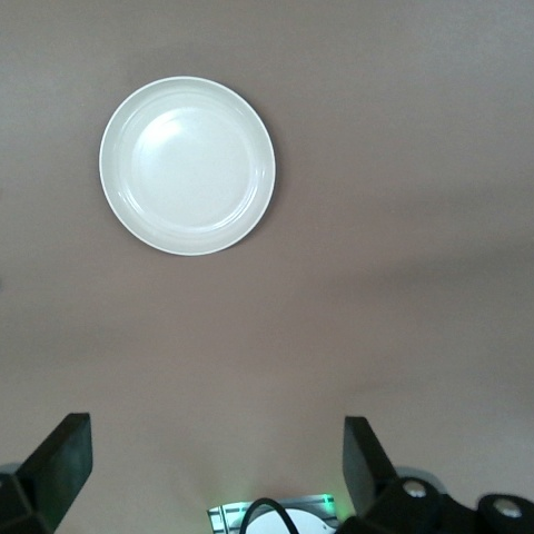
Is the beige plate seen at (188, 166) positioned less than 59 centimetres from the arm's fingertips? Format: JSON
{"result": true}

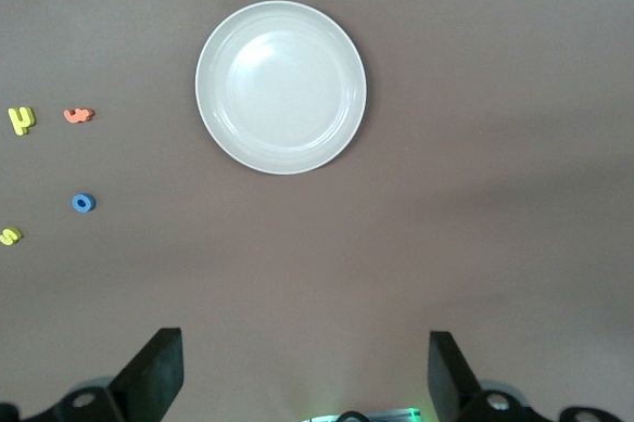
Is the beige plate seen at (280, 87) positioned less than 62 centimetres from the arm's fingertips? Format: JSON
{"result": true}

